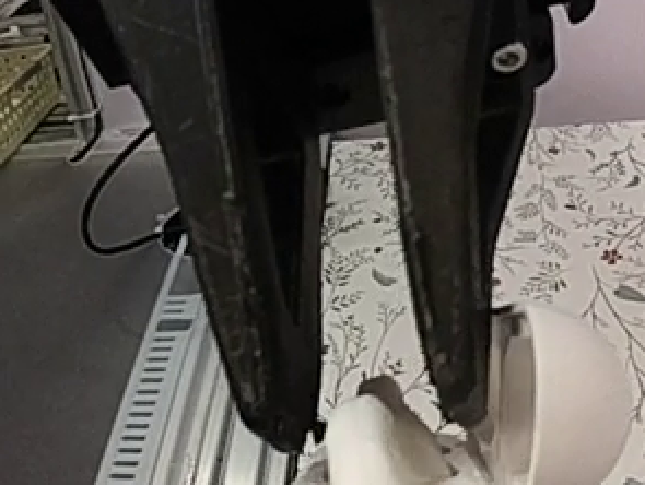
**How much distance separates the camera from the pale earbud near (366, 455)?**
2.8 inches

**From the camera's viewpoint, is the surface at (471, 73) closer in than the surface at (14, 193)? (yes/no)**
yes

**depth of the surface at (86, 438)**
20.0 inches

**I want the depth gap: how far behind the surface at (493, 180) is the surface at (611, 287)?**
17.7 inches

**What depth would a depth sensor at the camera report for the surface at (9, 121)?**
33.7 inches

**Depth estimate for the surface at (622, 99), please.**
32.3 inches

